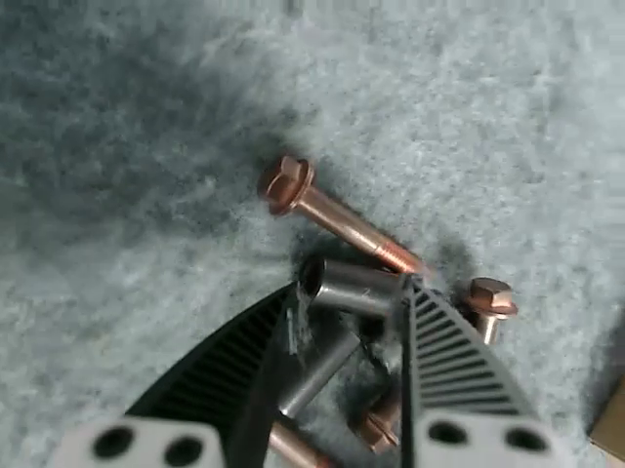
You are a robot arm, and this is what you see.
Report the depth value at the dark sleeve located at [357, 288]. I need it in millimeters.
About 142 mm from the camera.
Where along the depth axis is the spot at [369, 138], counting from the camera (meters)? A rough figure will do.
Looks like 0.16 m.
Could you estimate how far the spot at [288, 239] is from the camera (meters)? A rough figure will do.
0.15 m or so.
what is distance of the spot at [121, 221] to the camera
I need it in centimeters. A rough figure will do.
Depth: 13 cm.
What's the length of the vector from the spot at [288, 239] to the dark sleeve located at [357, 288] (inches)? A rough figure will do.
Just about 1 in.
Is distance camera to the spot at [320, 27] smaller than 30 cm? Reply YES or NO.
YES.
